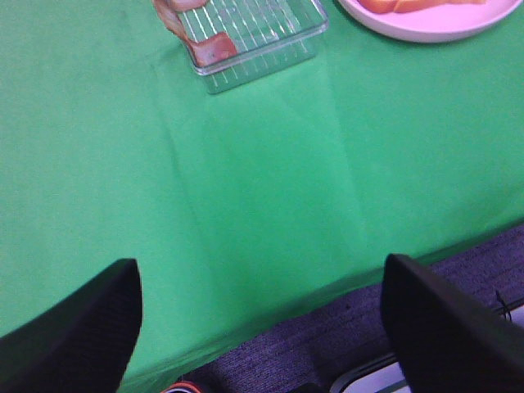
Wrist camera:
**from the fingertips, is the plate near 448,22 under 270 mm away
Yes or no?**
no

